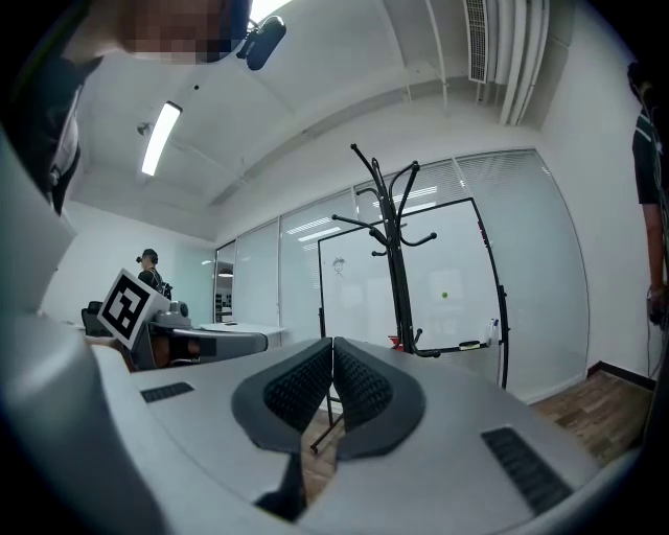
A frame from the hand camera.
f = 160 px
Query: How far off is the stand at (395, 260) from the spot at pixel (233, 269)?
Result: 2.88 meters
Query: How far away does the stand at (395, 260) sit from the point where this was shot?
Result: 0.46 meters
Query: How far apart, point to point, are the spot at pixel (277, 163) and the spot at pixel (194, 230)?
Result: 2.26 meters
Query: Which sits in front relative to the camera, the spot at pixel (274, 136) or the spot at pixel (277, 163)?
Result: the spot at pixel (274, 136)
